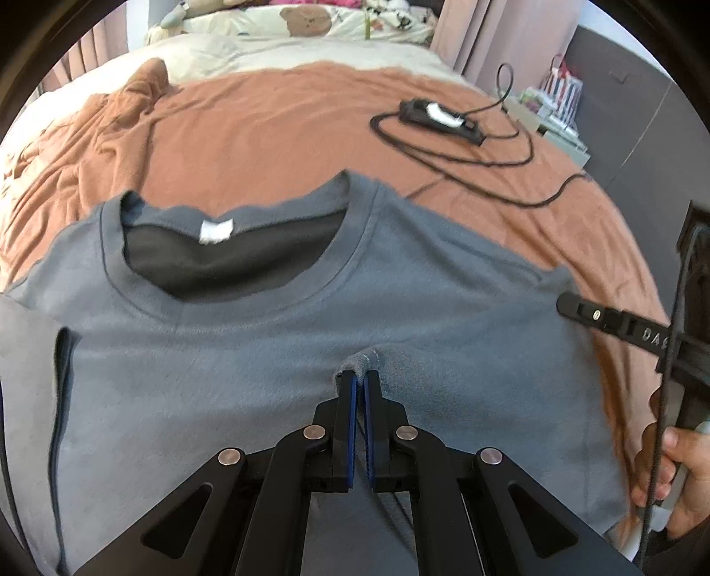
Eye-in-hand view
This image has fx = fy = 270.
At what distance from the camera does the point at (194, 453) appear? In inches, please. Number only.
3.8
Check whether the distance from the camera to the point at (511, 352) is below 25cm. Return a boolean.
True
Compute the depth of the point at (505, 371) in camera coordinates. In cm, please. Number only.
14.8
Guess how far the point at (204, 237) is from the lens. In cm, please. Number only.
14.0
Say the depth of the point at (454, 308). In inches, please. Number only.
6.0
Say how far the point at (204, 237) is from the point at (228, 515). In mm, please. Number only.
144
